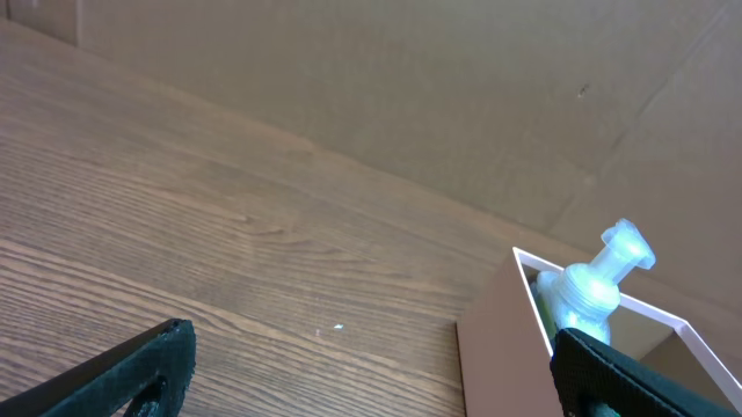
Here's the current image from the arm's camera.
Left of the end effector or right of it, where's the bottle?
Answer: For the bottle, it's right.
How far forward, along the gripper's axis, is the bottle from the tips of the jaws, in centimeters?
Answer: Roughly 14.8 cm ahead of the tips.
